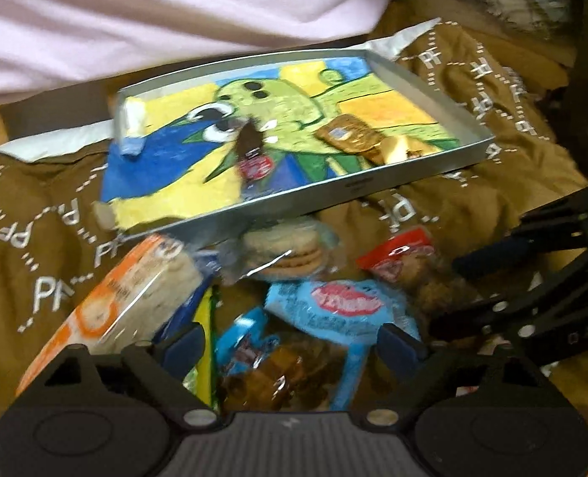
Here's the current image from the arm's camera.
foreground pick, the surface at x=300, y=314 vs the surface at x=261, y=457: surface at x=261, y=457
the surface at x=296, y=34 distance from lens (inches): 15.0
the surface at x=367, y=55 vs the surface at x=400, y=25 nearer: surface at x=367, y=55
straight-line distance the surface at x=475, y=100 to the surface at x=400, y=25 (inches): 11.5
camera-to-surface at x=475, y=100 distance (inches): 13.0
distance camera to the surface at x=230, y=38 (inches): 13.3
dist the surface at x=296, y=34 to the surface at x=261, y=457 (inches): 18.7
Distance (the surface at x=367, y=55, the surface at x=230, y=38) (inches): 8.0
